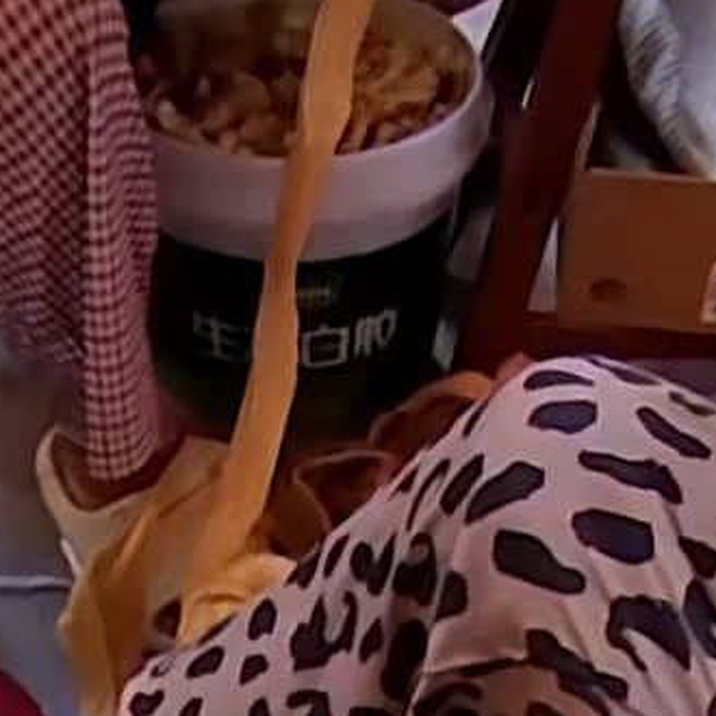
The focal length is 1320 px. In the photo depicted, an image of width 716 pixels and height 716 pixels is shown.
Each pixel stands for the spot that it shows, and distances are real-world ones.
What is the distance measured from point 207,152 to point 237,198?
0.112 ft

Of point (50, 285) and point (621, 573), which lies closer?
point (621, 573)

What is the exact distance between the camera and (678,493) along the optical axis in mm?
384

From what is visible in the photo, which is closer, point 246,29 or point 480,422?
point 480,422

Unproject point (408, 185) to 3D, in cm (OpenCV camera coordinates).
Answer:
(3.3, -11.0, 85.5)

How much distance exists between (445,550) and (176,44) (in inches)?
22.00

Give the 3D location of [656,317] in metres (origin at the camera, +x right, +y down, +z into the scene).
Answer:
(0.200, -0.027, 0.896)

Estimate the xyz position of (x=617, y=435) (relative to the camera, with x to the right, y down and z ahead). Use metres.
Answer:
(0.078, 0.023, 0.400)

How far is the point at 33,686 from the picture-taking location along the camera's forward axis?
86.0 centimetres

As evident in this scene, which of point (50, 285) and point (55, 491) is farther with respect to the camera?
point (55, 491)

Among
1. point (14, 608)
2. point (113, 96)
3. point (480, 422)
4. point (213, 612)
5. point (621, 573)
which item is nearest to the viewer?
point (621, 573)

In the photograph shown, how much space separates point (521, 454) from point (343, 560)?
0.346 feet

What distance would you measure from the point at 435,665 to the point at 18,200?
357 millimetres

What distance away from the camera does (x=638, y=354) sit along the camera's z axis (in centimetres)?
92.0

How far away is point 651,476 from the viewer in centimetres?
38.7

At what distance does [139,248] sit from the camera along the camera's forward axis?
74.8cm

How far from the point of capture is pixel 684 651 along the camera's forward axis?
364mm

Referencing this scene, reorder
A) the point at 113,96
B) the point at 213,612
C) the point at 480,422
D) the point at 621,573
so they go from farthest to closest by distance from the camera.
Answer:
the point at 213,612 > the point at 113,96 > the point at 480,422 > the point at 621,573

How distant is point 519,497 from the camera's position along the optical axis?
1.310 ft

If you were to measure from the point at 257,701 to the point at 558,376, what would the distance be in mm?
184

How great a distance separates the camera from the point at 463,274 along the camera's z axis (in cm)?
118.4

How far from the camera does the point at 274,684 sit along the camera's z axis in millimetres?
503

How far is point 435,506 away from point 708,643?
10.5 cm
